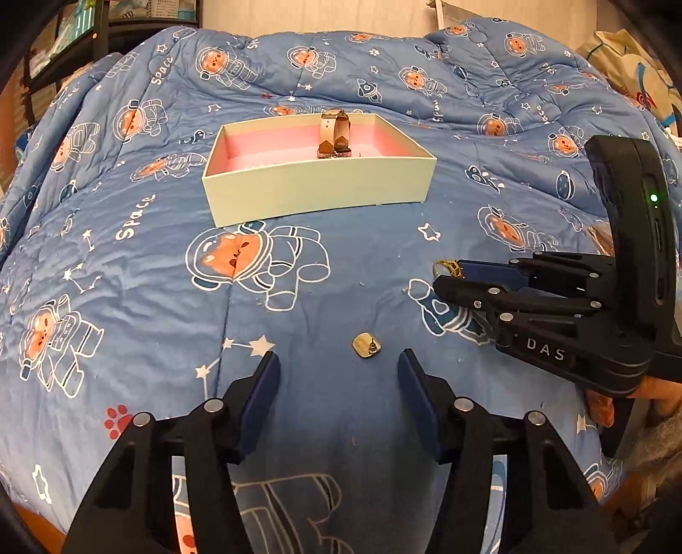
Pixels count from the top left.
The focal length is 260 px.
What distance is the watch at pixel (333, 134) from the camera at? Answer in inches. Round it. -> Maybe 10 inches.
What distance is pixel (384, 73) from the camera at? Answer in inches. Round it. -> Maybe 17 inches.
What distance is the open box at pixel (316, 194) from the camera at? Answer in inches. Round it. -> Maybe 8 inches.
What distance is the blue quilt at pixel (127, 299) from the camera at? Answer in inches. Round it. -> Maybe 5 inches.
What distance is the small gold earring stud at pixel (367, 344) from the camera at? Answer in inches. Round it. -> Maybe 5 inches.
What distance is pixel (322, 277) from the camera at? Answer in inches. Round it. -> Maybe 7 inches.
